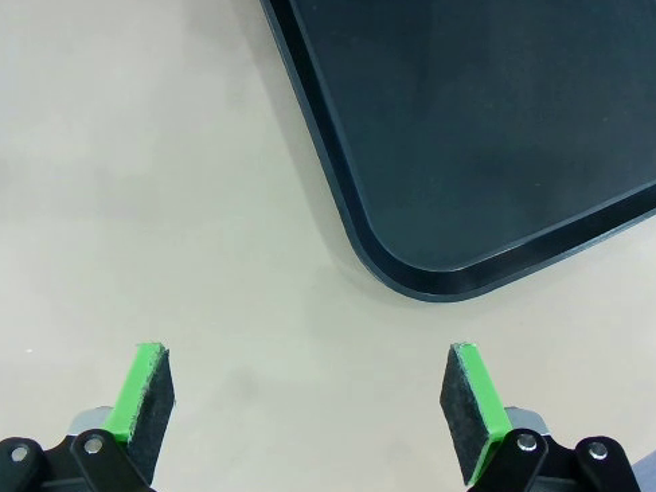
Work out how far the surface at <217, 262> is from the camera's viewpoint.

Estimated at 25.7 centimeters.

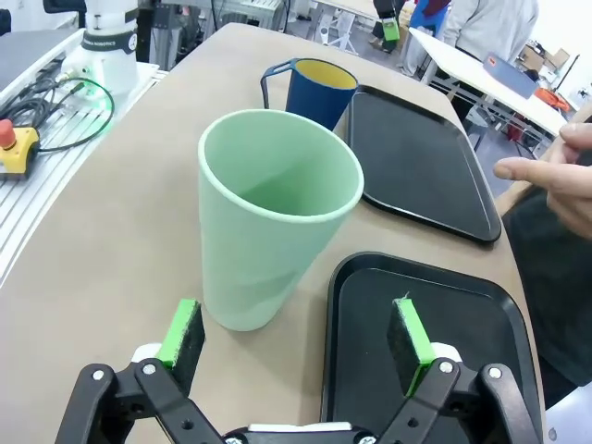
Work out how far the surface at <207, 114> is from the camera's viewpoint.

Estimated at 44.1 centimeters.

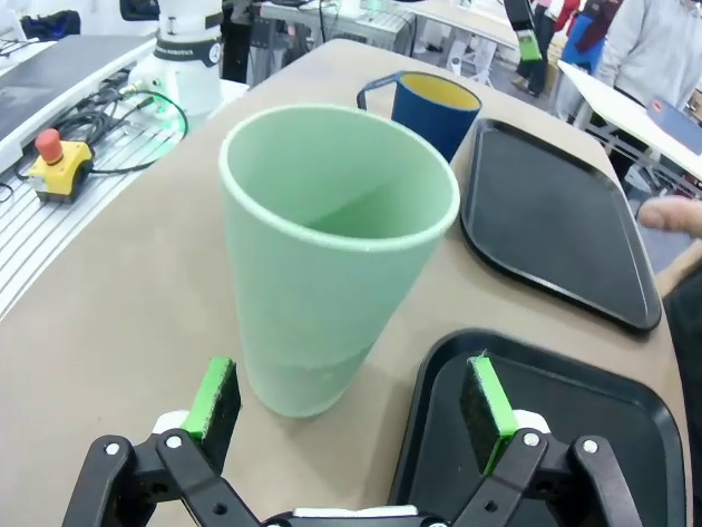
Work out how far the surface at <71, 255> is from the camera's viewpoint.

Estimated at 27.3 centimeters.

